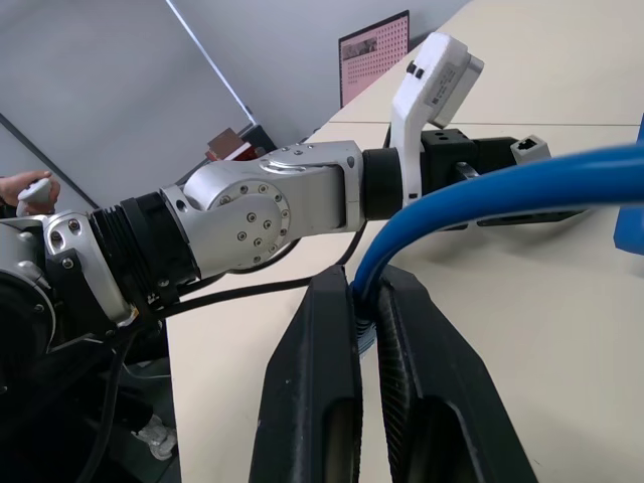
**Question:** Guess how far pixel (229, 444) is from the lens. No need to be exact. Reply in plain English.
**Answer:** Depth: 262 mm.

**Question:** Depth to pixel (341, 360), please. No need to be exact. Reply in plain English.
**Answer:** Depth: 64 mm.

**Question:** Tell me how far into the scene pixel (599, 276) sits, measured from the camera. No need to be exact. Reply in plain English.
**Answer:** 205 mm, roughly.

